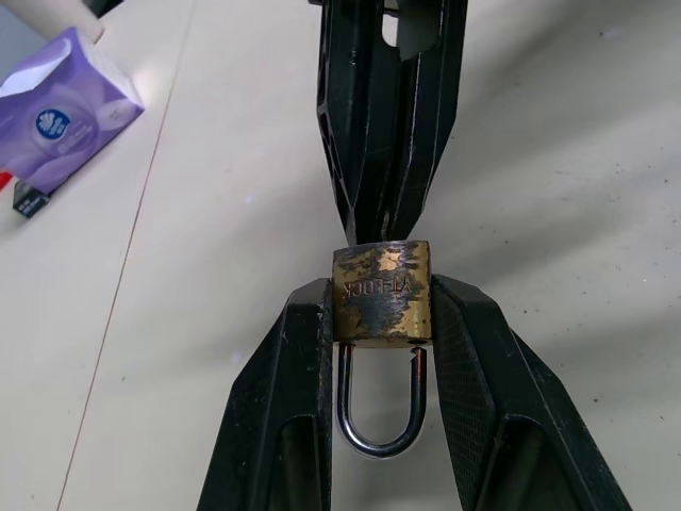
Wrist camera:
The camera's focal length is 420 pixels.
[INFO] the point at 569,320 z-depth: 5.0 in
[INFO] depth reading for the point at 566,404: 2.4 in
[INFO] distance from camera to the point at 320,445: 2.5 in
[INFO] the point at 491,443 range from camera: 2.4 in
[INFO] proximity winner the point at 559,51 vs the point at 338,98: The point at 338,98
